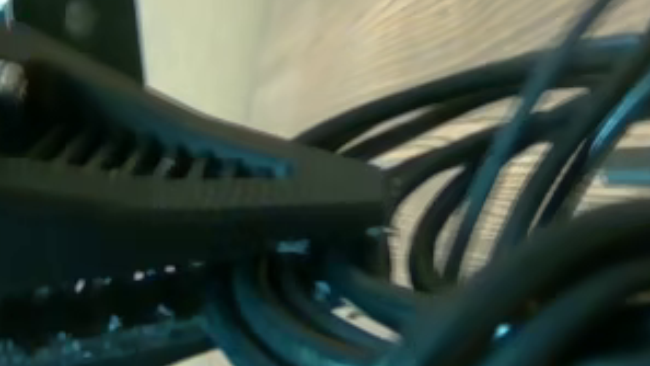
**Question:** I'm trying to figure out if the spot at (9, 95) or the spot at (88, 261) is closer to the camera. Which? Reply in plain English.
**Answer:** Looks like the spot at (88, 261).

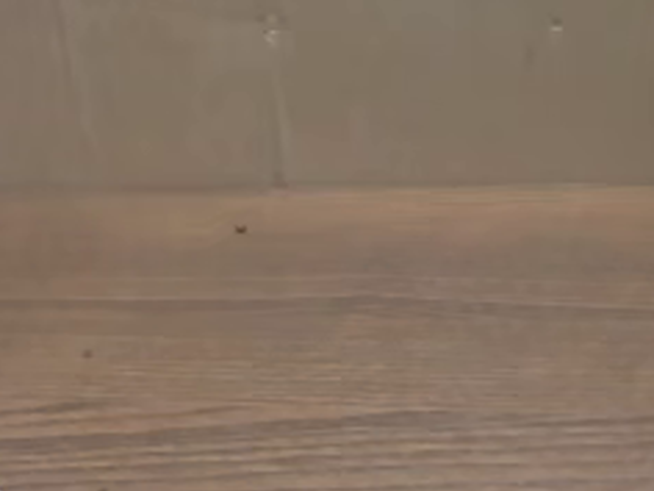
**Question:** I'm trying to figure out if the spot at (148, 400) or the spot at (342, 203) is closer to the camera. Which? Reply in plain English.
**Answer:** Looks like the spot at (148, 400).

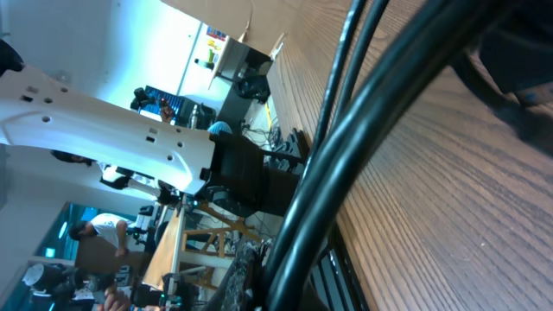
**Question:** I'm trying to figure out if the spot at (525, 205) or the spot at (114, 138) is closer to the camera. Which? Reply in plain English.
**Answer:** Looks like the spot at (525, 205).

